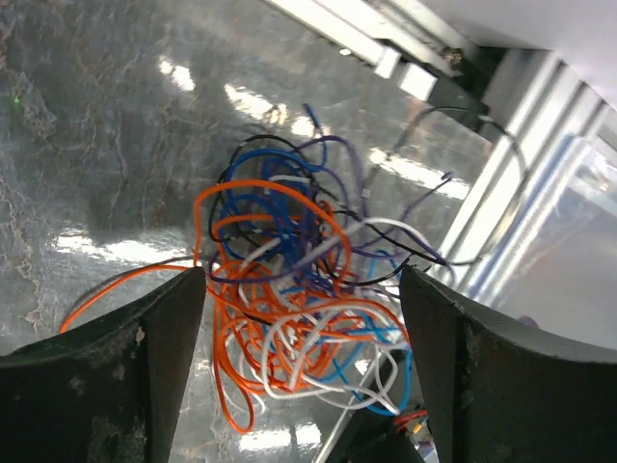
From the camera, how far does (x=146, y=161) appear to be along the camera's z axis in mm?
150

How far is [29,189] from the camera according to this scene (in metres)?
0.137

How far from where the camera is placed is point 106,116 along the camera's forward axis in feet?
0.451

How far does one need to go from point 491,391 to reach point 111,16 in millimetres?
157

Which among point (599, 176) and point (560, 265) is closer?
point (599, 176)

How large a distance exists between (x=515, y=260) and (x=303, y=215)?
199 mm

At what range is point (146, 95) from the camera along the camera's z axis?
14.0cm

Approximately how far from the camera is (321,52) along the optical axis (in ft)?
0.527

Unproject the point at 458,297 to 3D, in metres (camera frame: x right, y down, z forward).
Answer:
(0.045, 0.019, 0.111)

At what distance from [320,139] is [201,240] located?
2.87 inches

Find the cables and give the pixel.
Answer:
(308,309)

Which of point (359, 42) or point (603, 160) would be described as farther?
point (603, 160)

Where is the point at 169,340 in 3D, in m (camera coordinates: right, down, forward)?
(-0.041, 0.033, 0.113)

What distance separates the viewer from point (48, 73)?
125mm

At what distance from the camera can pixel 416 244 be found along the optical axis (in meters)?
0.238

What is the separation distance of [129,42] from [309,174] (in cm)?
8.9

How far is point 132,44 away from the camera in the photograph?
0.431 feet

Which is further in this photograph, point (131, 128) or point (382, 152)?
point (382, 152)
